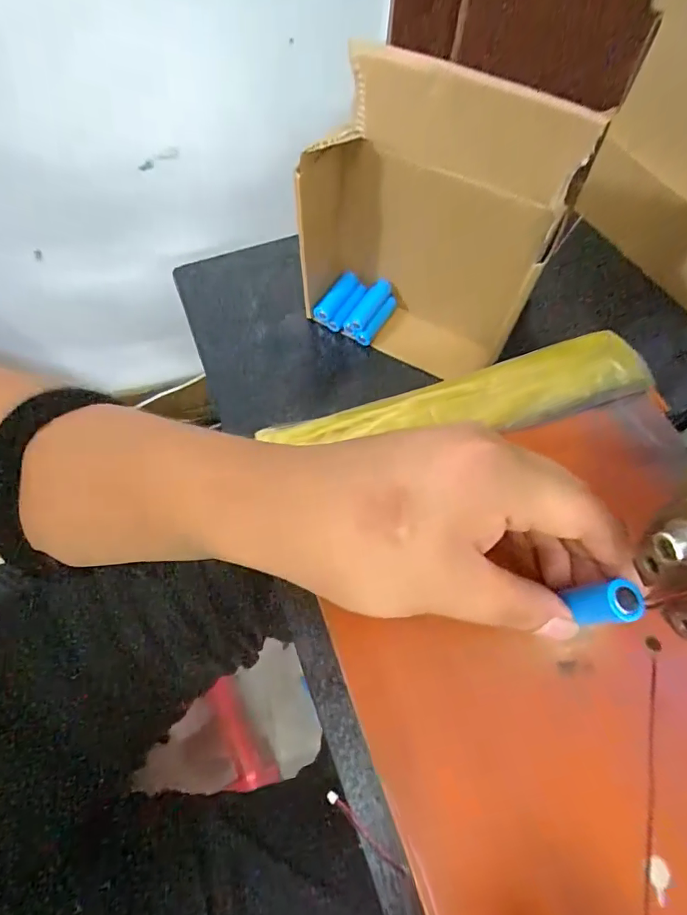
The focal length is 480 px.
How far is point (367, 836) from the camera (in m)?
0.264
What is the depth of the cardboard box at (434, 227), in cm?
35.5
